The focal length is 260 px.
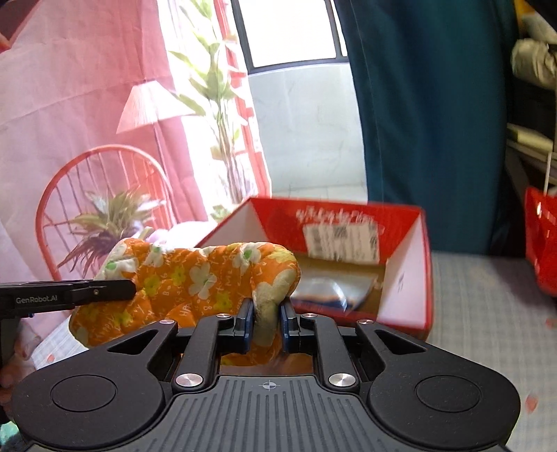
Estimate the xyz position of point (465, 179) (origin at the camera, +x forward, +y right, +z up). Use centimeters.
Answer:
(34.5, 35.1, 11.2)

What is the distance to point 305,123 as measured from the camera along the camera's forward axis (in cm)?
184.8

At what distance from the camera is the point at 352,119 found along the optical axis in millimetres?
1746

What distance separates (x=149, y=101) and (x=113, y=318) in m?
0.648

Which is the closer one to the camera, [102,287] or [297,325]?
[297,325]

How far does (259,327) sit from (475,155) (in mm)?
439

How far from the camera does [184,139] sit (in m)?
0.725

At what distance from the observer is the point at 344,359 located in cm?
6.5

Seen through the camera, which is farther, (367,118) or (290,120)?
(290,120)

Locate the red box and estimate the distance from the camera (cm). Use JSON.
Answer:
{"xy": [414, 264], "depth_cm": 28.0}

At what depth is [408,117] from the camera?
0.358m

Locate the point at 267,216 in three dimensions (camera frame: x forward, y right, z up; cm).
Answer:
(47.9, 0.2, 5.0)

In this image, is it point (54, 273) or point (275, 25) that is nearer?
point (54, 273)

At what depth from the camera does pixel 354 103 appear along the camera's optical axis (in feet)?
5.484

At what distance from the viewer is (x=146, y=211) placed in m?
0.657

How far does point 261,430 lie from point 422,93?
1.547 ft

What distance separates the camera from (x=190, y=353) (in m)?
0.068

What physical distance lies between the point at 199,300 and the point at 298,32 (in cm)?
218.6
